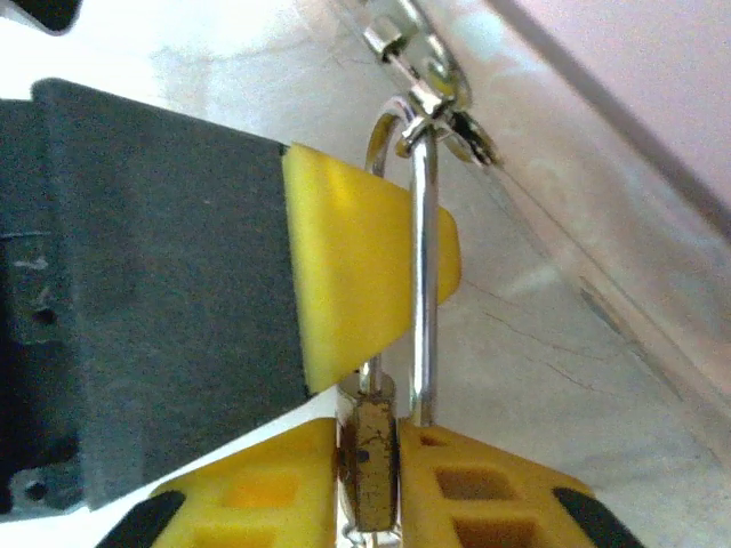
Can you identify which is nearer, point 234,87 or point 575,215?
point 575,215

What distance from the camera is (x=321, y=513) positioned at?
0.202 ft

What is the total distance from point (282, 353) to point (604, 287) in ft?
0.267

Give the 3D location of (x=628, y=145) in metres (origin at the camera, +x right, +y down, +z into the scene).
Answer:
(0.064, -0.031, 0.106)

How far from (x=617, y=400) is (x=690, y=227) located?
0.138 feet

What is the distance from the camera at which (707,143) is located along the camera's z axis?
0.101 metres

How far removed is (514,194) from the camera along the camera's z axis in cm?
11.5

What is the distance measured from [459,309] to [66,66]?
0.621ft

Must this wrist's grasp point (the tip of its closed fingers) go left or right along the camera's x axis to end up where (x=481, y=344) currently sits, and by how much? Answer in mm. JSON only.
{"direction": "right", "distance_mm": 29}

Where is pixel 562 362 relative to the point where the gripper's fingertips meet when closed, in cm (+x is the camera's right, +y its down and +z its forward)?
(4.7, -1.4, 1.4)

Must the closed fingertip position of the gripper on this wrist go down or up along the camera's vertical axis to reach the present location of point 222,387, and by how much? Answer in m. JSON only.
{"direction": "up", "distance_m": 0.020}

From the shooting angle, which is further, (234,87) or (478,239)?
(234,87)

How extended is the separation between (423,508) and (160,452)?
0.115ft

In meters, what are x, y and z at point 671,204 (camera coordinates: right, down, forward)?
(0.071, -0.016, 0.102)

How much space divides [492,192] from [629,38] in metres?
0.049

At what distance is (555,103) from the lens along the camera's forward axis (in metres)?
0.113

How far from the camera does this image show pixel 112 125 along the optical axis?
0.055 m

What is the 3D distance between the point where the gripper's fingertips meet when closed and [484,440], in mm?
36

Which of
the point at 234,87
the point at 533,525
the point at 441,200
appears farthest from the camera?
the point at 234,87

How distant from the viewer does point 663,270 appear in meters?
0.101

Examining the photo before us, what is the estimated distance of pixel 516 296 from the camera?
0.369 ft

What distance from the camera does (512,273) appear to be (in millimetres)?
114

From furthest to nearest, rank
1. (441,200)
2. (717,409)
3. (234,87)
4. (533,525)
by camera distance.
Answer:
(234,87) > (441,200) > (717,409) > (533,525)

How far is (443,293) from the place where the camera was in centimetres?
7.9

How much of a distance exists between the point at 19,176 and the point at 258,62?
11.2 cm

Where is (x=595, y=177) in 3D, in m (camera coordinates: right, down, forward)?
(0.057, -0.024, 0.108)
